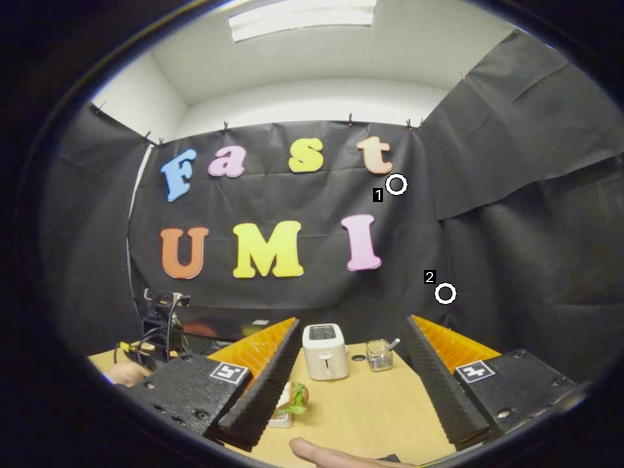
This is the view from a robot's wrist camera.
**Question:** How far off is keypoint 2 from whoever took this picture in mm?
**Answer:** 918

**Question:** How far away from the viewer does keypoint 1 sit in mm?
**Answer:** 1039

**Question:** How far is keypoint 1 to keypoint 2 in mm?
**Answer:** 740

